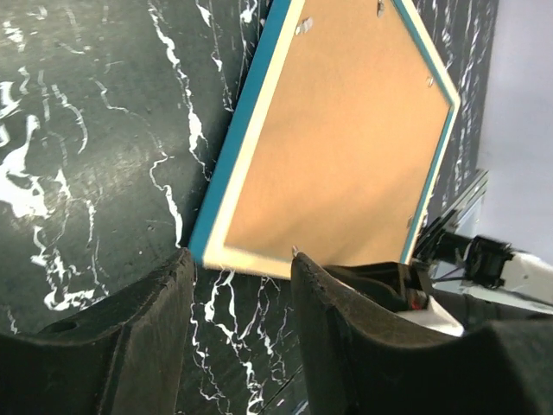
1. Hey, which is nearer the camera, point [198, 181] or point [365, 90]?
Point [198, 181].
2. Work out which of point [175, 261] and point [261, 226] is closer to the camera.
Point [175, 261].
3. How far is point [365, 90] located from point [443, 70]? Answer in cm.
20.8 centimetres.
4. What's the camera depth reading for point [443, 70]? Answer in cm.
55.9 centimetres.
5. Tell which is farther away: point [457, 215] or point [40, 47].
Point [457, 215].
